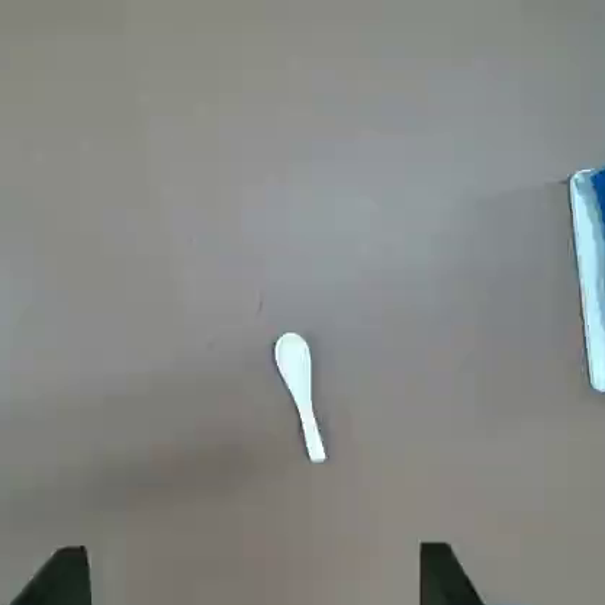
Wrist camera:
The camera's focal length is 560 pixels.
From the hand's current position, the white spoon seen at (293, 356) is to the right.
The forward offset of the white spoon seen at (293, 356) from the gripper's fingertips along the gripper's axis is 44.9 centimetres.
